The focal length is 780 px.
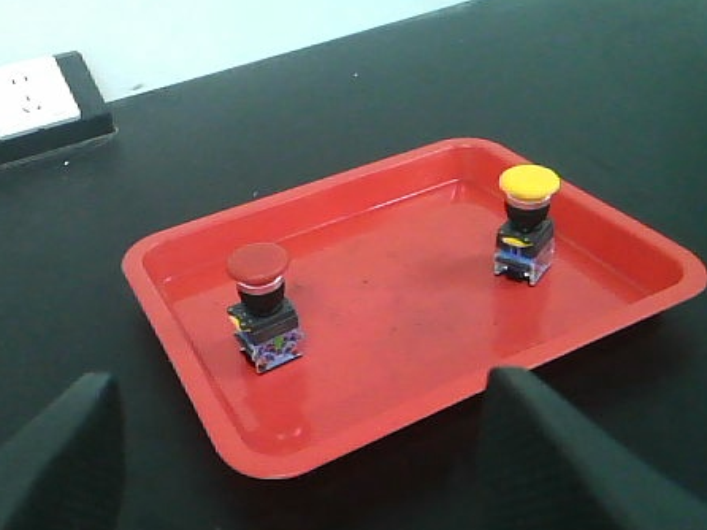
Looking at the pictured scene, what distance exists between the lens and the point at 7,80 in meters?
0.796

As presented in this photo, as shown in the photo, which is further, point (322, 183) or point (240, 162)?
point (240, 162)

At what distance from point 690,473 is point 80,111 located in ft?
2.124

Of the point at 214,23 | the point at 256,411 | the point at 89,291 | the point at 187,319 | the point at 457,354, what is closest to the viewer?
the point at 256,411

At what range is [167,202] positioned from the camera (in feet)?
2.273

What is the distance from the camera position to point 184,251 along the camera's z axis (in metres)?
0.587

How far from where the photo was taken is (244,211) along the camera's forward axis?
0.606 meters

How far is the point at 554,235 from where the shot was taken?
557 millimetres

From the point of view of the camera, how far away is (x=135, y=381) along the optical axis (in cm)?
50.0

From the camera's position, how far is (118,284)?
0.591 m

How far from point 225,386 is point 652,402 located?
250mm

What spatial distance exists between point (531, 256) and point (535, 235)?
1.4 cm

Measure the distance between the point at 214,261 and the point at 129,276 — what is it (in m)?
0.076

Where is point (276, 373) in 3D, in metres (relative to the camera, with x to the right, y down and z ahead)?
(-0.048, 0.068, 0.495)

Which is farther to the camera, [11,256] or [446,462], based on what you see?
[11,256]

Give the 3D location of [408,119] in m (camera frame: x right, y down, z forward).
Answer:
(0.056, -0.148, 0.798)

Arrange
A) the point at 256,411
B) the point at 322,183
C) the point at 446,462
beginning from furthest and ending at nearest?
the point at 322,183
the point at 256,411
the point at 446,462

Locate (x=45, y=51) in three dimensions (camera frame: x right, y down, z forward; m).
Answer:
(-0.336, -0.232, 0.834)

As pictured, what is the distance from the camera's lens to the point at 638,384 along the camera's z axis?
0.478m

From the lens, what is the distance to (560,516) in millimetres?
95

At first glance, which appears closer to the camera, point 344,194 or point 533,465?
point 533,465

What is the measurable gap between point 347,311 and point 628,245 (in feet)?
0.645

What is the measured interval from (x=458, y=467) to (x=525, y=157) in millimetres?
361
